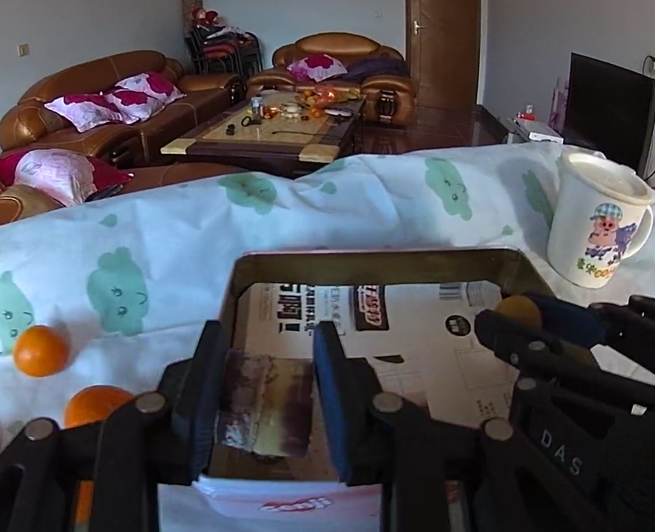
1. How far from the camera would you say point (392, 280) is? Use a full sentence.
As far as I can tell, point (392, 280) is 25.8 cm from the camera.
2. From this vantage point, how far off is the newspaper-lined pink tin seen at (376, 255)? Use a full sentence.
The camera's distance to the newspaper-lined pink tin seen at (376, 255) comes out to 24.1 cm.
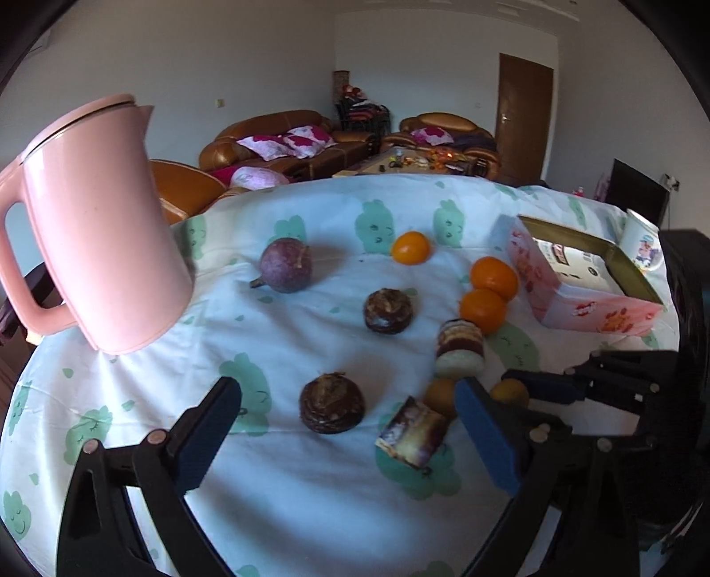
3. How far from the camera would you say point (313, 297) is? Use a full sentence.
As far as I can tell, point (313, 297) is 24.2 cm from the camera.
4. From this vantage point, how far off is point (379, 367)? Use a full sentence.
The camera's distance to point (379, 367) comes out to 18.3 cm.
